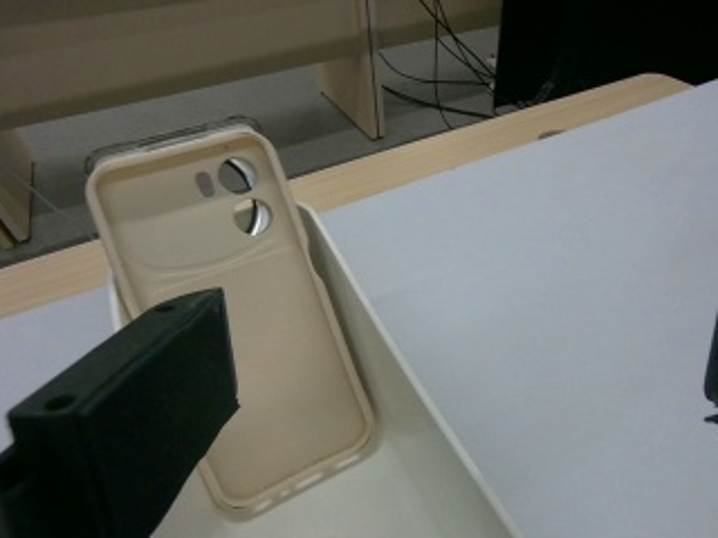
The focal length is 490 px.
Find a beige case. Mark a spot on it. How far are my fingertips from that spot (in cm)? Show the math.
Where the fingertips would meet: at (471, 301), depth ~ 11.4 cm
Beige case: at (191, 205), depth ~ 22.7 cm
Forward = object depth - fingertip depth = 22.7 - 11.4 = 11.3 cm
Right of the fingertips ~ -12.1 cm
Down from the fingertips ~ -3.8 cm
Total distance = sqrt(forward**2 + right**2 + down**2) = sqrt(11.3**2 + (-12.1)**2 + (-3.8)**2) = 17.0 cm
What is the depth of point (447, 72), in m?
2.279
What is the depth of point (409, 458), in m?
0.231
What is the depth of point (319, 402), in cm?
24.7
